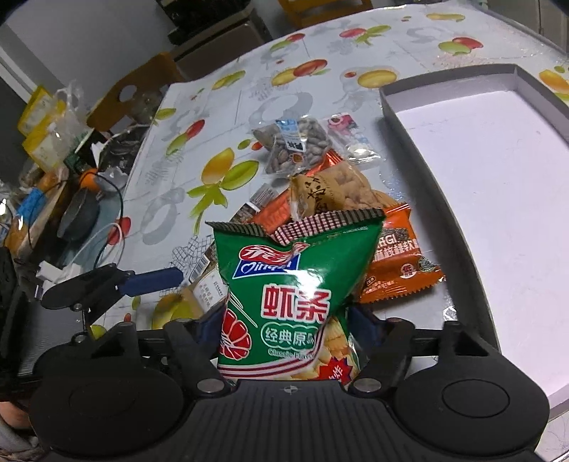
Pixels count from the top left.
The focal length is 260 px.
Pixel [121, 93] — depth?
Answer:
64.9 centimeters
So how far away from us is pixel [463, 351] in this picture?
Answer:
7.0 centimeters
Am I right that pixel [259, 17] is closer to the camera than pixel [354, 320], or not?
Answer:
No
Which is nearer to the camera, would you say: pixel [227, 328] or pixel [76, 209]?
Answer:
Pixel [227, 328]
Less than 10 centimeters from the camera: is that where pixel [216, 203] is?
Answer:
No
